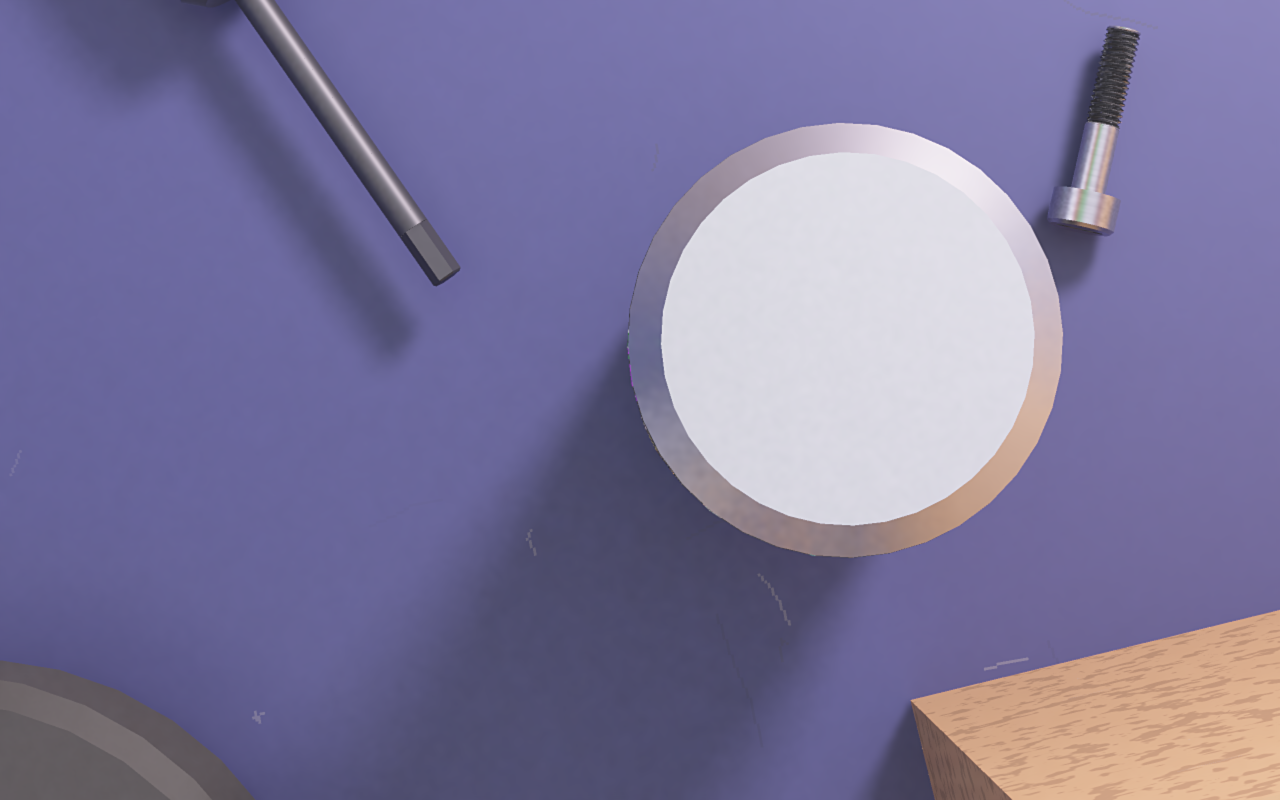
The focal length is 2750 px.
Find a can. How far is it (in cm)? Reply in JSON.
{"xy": [845, 340], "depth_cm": 33.1}
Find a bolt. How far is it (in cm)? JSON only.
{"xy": [1098, 143], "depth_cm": 45.7}
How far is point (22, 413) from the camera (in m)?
0.465
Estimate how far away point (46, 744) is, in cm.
42.9
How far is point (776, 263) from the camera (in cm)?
33.1
